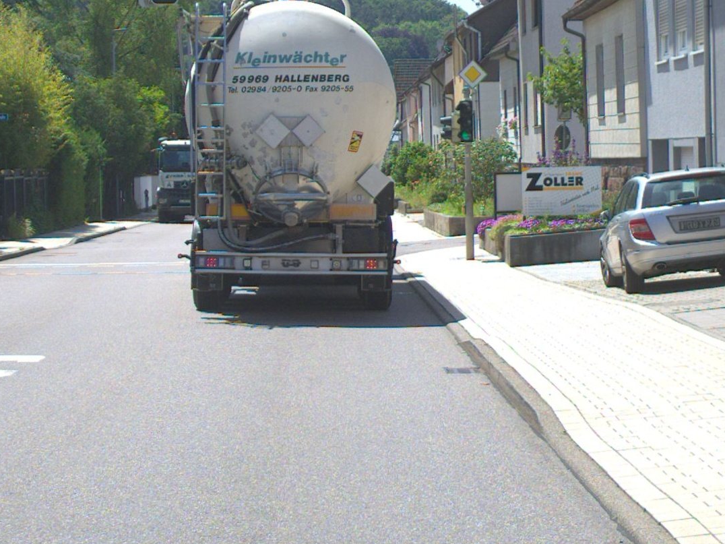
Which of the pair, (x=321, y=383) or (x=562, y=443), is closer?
(x=562, y=443)

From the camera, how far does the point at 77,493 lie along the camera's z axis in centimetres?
1203

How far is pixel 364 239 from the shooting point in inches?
1065

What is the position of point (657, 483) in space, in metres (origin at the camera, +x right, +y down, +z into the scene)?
(1.52, 1.08, 11.86)

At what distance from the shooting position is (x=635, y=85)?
46.0 metres

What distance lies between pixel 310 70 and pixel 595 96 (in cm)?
2792

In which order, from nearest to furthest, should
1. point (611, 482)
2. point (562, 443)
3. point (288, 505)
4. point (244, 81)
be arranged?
point (288, 505), point (611, 482), point (562, 443), point (244, 81)

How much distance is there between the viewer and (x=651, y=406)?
15.3m

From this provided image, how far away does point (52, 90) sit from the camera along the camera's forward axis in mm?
70720

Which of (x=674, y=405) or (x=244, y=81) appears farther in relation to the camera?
(x=244, y=81)

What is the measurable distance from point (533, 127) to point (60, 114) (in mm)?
14706

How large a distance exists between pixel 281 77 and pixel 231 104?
2.17ft

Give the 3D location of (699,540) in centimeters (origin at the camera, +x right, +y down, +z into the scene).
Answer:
(147, 116, 1010)

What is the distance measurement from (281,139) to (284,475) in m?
13.9

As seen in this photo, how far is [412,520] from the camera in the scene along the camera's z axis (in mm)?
11181

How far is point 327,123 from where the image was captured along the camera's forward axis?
26710mm

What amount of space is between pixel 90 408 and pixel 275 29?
35.5 feet

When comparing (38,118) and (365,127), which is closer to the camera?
(365,127)

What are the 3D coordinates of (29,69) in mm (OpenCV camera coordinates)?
(-9960, -6018, 68942)

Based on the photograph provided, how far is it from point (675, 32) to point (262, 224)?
52.1ft

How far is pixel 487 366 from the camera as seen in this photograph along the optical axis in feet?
67.9

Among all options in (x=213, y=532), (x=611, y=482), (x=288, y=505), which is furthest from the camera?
(x=611, y=482)

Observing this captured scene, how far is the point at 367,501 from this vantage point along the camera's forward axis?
11765 millimetres
